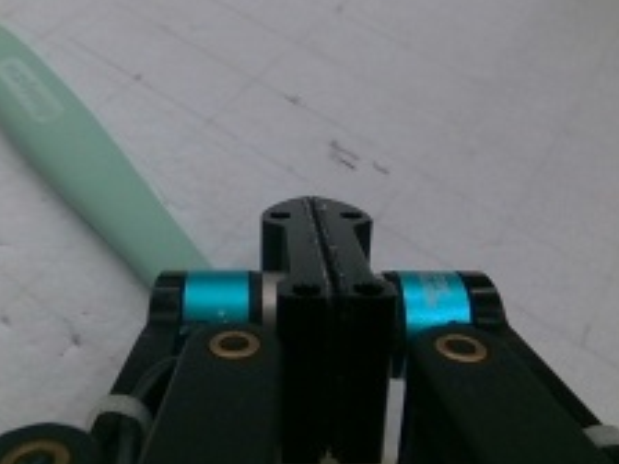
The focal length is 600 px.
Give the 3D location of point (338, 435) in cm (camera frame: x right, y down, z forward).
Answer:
(0.3, 2.6, 7.8)

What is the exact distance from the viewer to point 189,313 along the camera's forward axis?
0.078 meters

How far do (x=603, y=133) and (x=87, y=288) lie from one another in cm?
13.6

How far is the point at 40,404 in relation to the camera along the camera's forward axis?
4.06 inches

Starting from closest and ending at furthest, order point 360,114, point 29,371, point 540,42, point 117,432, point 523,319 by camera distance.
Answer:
point 117,432 < point 29,371 < point 523,319 < point 360,114 < point 540,42

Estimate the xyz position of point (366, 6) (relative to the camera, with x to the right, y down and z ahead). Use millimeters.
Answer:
(17, -68, 183)

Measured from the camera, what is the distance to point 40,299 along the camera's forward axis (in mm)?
114

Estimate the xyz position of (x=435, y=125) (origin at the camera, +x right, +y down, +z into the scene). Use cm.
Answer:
(3.2, -2.7, 15.8)

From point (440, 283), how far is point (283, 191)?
0.062 meters

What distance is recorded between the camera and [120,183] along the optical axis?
126 millimetres

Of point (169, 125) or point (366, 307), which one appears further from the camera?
point (169, 125)

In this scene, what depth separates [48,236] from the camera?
0.122m

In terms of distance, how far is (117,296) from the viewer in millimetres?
117

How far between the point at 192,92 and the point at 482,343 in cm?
10.7

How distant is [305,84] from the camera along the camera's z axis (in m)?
0.160

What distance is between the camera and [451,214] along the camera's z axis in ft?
0.466

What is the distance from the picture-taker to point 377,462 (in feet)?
0.260

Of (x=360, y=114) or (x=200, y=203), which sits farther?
(x=360, y=114)

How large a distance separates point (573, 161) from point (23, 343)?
13.5 cm

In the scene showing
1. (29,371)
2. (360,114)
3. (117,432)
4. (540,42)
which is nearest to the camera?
(117,432)

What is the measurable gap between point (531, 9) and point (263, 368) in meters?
0.172

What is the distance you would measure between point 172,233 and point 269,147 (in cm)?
3.6
